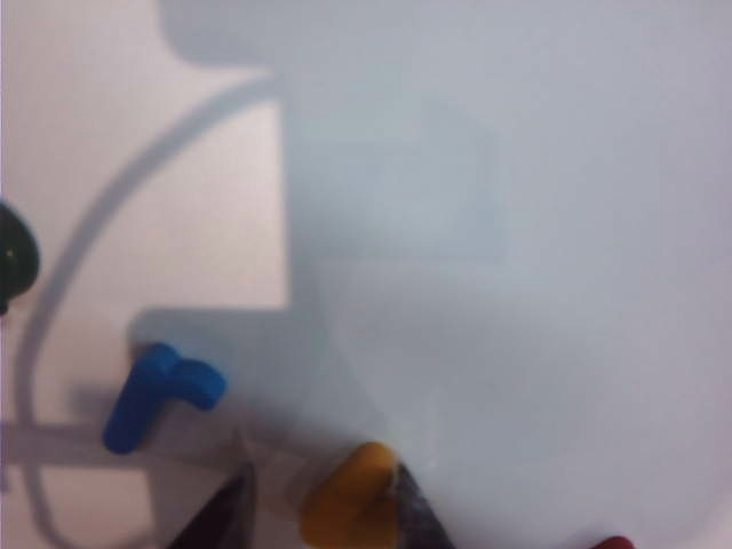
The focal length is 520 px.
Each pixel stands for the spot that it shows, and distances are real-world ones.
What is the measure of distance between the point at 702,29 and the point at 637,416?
6.8 centimetres

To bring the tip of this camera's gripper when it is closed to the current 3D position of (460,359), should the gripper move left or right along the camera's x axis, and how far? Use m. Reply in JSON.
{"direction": "right", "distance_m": 0.025}

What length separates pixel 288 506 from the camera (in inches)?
4.36

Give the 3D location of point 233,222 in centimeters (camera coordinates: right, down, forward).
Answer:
(-2.4, -0.9, 9.1)

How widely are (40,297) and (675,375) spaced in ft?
0.39

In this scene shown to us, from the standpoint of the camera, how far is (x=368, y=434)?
0.341 feet

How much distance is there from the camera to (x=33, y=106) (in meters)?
0.09

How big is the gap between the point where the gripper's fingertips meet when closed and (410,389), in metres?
0.02

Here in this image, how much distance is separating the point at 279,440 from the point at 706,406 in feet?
0.27

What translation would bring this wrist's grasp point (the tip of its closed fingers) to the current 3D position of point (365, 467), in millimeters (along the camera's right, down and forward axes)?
(8, -1, 2)

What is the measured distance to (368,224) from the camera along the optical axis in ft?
0.29

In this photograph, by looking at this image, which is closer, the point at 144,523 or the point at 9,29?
the point at 9,29

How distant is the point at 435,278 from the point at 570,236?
0.078 feet

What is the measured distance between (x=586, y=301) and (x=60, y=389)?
102 mm

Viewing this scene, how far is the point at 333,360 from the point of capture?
0.10 m

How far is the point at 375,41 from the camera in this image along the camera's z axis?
80mm

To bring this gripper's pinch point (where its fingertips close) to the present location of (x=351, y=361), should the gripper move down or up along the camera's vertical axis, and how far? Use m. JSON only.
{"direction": "up", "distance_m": 0.020}

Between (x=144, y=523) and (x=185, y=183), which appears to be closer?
(x=185, y=183)

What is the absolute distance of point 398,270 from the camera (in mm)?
92

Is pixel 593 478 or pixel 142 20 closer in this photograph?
pixel 142 20

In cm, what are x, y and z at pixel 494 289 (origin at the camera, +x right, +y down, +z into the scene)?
(2.2, 0.3, 9.3)

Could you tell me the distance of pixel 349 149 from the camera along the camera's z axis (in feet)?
0.28

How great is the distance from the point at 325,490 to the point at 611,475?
57mm

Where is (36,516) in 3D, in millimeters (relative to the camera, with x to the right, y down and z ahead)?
(-75, 54, 115)

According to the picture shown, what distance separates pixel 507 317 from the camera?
0.09 metres
